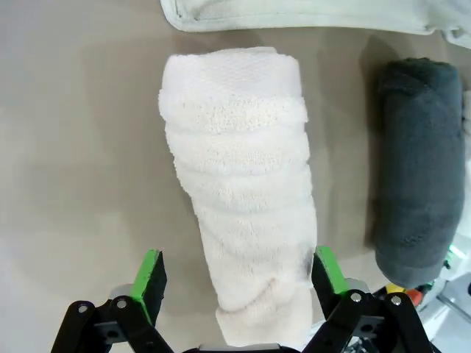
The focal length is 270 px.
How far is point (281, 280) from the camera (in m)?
0.14
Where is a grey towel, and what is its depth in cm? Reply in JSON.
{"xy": [422, 158], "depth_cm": 17.1}
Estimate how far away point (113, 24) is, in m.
0.14
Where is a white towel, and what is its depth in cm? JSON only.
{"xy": [231, 104], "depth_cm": 10.5}
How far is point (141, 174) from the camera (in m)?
0.17
